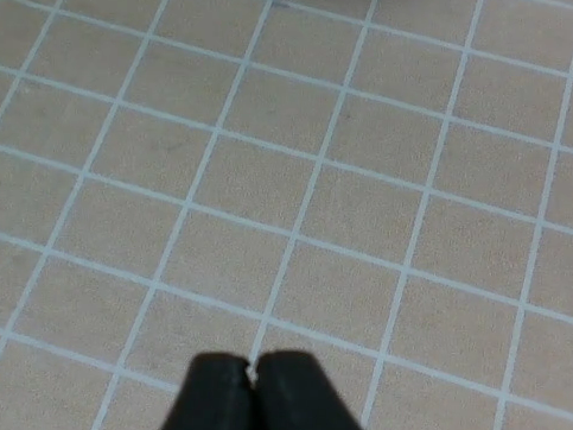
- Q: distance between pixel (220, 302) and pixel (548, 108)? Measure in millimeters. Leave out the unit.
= 173
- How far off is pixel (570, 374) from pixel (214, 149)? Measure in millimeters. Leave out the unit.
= 172
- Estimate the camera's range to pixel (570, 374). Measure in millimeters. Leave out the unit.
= 429
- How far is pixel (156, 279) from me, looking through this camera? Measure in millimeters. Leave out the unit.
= 439
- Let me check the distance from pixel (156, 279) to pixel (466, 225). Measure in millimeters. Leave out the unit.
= 132
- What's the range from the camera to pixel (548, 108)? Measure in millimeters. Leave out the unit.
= 487
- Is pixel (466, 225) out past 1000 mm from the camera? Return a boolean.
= False
